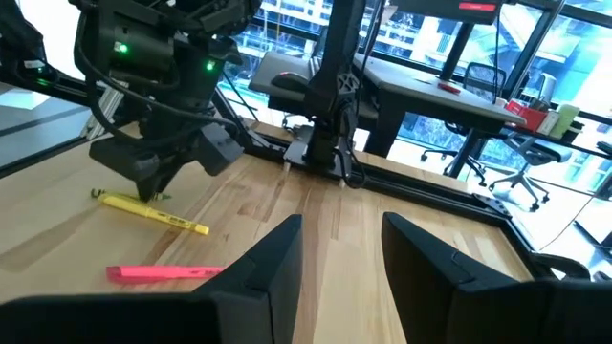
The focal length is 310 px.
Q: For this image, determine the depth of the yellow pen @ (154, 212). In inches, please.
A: 14.8 in
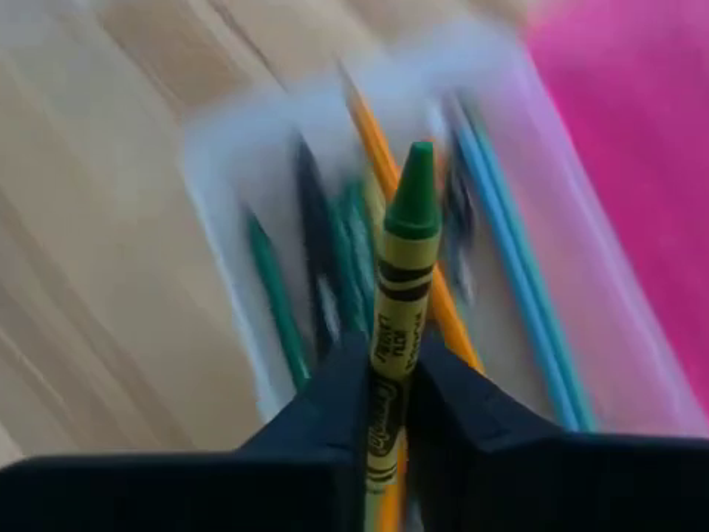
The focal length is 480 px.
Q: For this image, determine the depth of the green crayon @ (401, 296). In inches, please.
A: 2.9 in
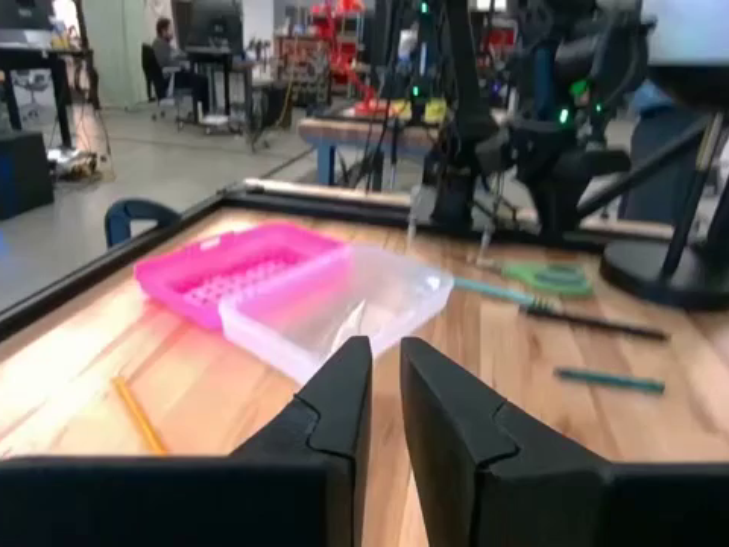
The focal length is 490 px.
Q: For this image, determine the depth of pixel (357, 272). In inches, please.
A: 23.2 in
